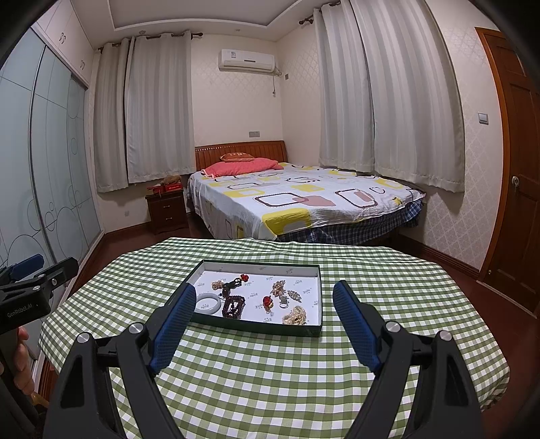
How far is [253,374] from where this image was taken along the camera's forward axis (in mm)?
276

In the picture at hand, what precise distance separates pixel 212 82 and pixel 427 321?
124.04 inches

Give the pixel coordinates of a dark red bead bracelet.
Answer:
(233, 306)

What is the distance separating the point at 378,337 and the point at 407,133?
177.9cm

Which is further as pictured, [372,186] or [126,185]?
[126,185]

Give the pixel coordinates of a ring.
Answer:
(284, 304)

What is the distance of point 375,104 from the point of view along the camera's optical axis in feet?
4.637

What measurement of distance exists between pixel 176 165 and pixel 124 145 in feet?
2.462

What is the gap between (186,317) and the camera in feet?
0.316

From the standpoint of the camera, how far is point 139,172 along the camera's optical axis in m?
2.119

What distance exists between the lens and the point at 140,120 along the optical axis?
189.4 cm

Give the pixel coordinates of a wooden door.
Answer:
(517,169)

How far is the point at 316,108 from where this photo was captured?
7.179 ft

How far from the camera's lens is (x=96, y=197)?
1983 mm

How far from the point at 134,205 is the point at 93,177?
0.720 m

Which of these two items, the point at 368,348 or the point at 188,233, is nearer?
the point at 368,348

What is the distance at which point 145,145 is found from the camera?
6.734 feet

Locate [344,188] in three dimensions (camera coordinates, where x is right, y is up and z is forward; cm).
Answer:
(53.3, 28.2, 125.9)

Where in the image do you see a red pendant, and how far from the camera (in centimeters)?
(267, 301), 43.0 centimeters

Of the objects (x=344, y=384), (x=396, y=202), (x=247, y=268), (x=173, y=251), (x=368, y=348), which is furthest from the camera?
(x=396, y=202)

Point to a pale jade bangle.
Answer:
[208,303]

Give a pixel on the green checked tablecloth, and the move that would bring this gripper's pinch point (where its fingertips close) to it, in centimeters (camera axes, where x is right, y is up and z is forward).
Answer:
(270, 372), offset (1.1, -19.1, 15.0)

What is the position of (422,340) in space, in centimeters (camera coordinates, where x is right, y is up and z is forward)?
(7.0, -4.8, 6.1)
